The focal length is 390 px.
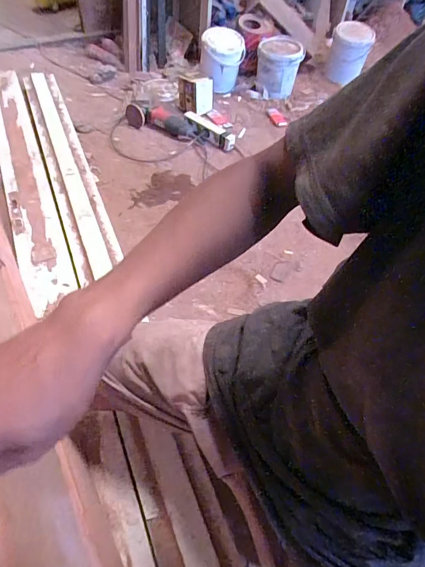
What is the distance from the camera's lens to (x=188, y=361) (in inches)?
22.51

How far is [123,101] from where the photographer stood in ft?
5.215

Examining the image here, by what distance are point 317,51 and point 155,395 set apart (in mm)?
1726

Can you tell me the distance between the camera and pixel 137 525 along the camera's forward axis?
68.0 cm

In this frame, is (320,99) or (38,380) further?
(320,99)

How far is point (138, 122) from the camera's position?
4.753 feet

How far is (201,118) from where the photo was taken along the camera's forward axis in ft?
4.855

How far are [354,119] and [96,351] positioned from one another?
23.8 cm

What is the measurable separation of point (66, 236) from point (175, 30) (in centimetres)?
150.3

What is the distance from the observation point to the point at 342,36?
1.654m

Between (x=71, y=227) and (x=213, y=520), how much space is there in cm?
79.2

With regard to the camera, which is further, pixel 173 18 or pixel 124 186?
pixel 173 18

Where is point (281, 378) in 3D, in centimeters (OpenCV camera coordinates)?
(9.1, 12.4, 51.0)

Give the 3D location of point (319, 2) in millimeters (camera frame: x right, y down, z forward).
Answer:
(569, -1486, 1981)

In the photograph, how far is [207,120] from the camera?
1483 millimetres

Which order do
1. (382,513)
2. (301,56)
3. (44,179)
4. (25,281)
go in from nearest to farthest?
(382,513)
(25,281)
(44,179)
(301,56)

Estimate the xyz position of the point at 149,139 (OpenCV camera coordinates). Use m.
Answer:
(-0.235, -0.537, 1.415)

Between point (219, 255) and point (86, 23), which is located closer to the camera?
point (219, 255)

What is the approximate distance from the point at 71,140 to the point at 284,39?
1.007 metres

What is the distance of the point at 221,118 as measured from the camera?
5.045 feet

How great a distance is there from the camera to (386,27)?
7.089ft

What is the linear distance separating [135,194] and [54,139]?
362 millimetres

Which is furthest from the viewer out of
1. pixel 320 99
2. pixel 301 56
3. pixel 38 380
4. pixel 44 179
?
pixel 320 99
